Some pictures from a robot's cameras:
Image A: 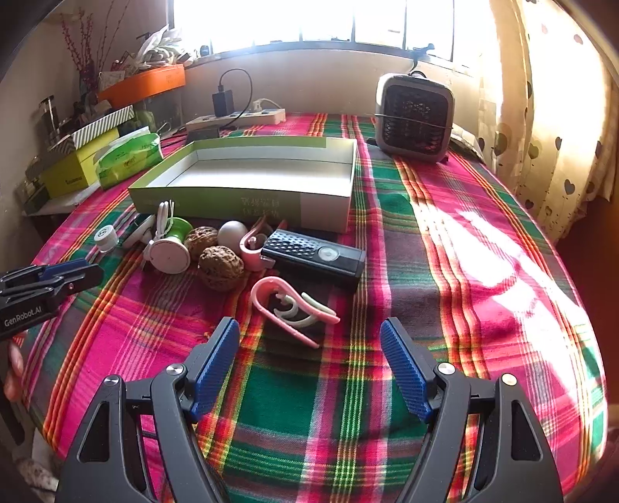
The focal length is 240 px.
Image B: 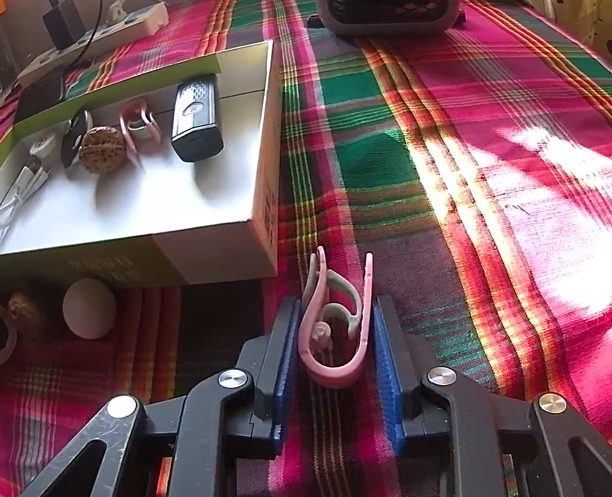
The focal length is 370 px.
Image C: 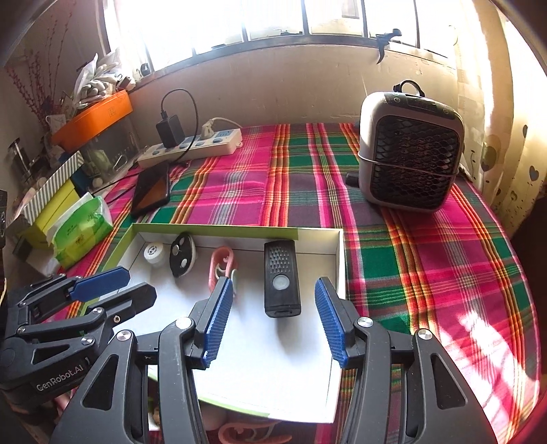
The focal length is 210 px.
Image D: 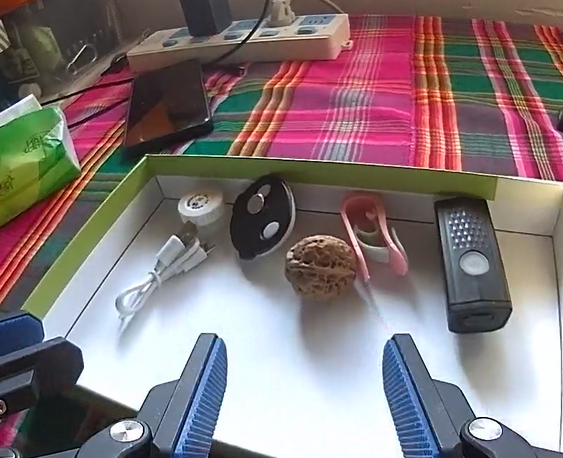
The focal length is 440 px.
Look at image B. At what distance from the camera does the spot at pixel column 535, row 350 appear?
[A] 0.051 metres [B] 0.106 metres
[B] 0.106 metres
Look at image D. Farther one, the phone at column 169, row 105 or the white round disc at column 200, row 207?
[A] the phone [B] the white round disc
[A] the phone
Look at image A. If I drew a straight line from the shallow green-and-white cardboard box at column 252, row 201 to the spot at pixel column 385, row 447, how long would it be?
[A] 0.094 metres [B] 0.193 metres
[B] 0.193 metres
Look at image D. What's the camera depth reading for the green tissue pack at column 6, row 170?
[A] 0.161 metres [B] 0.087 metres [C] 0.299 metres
[C] 0.299 metres
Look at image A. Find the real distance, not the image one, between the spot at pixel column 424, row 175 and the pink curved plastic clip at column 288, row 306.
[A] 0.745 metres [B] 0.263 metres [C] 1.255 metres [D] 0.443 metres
[B] 0.263 metres
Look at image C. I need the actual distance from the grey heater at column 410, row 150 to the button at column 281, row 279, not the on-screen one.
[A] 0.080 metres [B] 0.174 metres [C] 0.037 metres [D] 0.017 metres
[B] 0.174 metres
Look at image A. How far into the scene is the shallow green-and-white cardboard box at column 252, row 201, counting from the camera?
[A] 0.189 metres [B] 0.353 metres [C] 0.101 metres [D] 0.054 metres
[A] 0.189 metres
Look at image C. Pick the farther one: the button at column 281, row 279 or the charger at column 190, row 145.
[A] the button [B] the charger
[B] the charger
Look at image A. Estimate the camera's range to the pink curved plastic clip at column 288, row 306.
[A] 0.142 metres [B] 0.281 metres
[A] 0.142 metres
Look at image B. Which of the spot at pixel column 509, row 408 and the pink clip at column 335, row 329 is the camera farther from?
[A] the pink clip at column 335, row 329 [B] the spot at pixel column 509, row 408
[A] the pink clip at column 335, row 329
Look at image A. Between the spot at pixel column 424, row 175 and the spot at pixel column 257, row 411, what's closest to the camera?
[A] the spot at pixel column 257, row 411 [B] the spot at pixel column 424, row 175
[A] the spot at pixel column 257, row 411
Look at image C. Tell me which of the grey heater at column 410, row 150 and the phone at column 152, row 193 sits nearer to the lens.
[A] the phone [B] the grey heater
[B] the grey heater
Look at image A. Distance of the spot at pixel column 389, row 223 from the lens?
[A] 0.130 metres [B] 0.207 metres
[B] 0.207 metres
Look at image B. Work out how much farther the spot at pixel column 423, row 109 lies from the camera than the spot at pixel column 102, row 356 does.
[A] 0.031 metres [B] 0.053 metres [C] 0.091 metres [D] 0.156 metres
[B] 0.053 metres
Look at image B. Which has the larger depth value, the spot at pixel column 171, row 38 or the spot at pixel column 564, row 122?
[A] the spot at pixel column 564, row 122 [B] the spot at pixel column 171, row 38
[B] the spot at pixel column 171, row 38
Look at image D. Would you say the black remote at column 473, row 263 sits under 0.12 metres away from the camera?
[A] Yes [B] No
[B] No
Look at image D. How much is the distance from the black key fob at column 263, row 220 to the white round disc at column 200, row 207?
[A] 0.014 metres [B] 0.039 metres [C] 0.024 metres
[B] 0.039 metres
